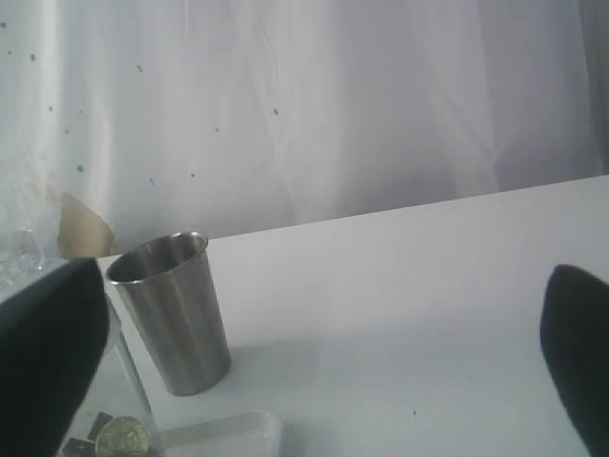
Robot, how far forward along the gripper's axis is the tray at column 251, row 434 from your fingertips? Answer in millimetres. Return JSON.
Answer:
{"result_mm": 225}
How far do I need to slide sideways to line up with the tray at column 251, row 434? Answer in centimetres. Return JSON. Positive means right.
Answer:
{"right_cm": -5}
